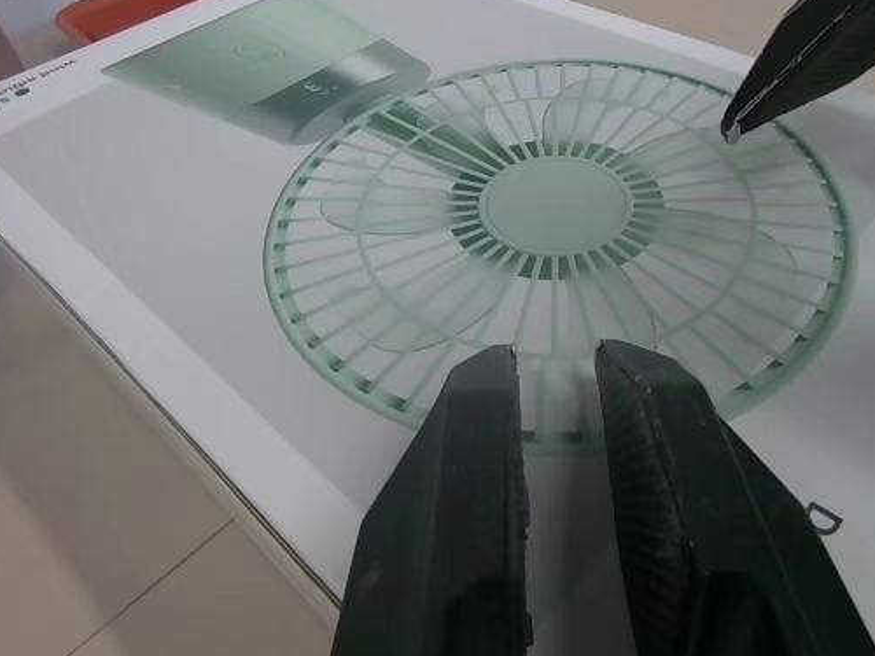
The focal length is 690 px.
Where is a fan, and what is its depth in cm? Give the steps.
Pixel: (548, 210)
Edges: (275, 309), (838, 195)
Span in pixels = √((838 - 275)² + (309 - 195)²) = 574 px
Actual span ≈ 10.4 cm
Distance = focal length × actual span / span in pixels = 690 × 10.4 / 574 = 12.5 cm
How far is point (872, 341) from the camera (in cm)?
10.7
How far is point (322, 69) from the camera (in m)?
0.172
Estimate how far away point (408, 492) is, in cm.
6.8
